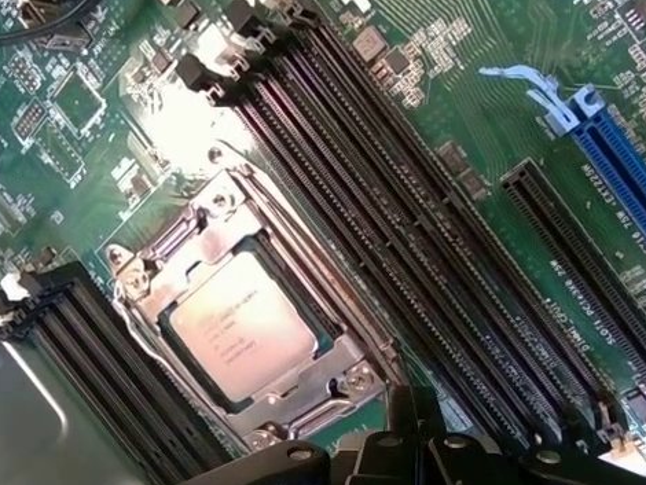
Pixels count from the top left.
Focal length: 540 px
Report the point-to-point distance between the cpu at (245, 331) and pixel (550, 85). Use inches. Tell me briefly.
~4 in
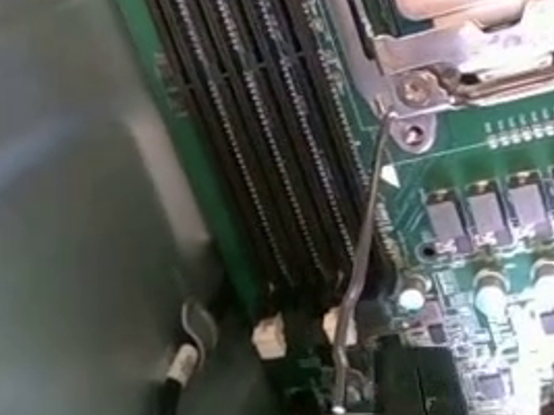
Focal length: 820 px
Report the point-to-point distance between pixel (270, 30) and pixel (455, 121). Use inches. Tell me briefly.
~2 in
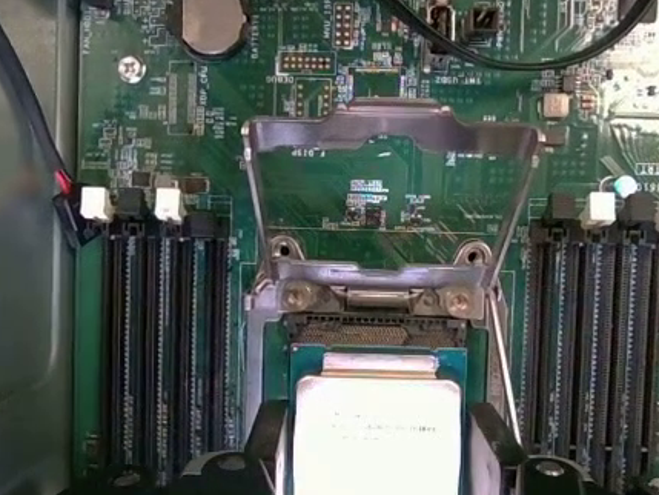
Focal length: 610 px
Report the point-to-point distance between the green motherboard at (301, 43) and the cpu at (377, 466). Use inches. Tell me briefly.
~5 in
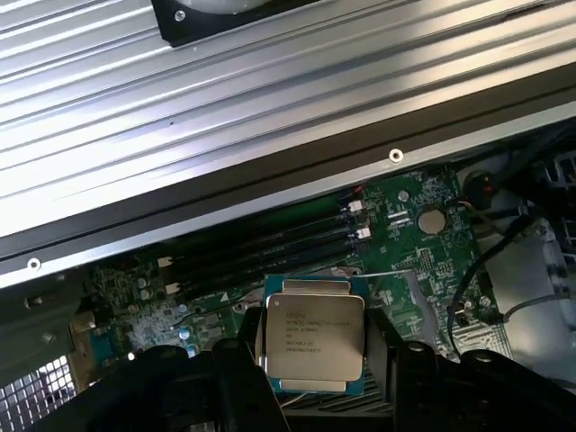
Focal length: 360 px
Report the point-to-point distance between pixel (284, 24) and the cpu at (311, 337). Use inches. Tell me briefly.
~11 in
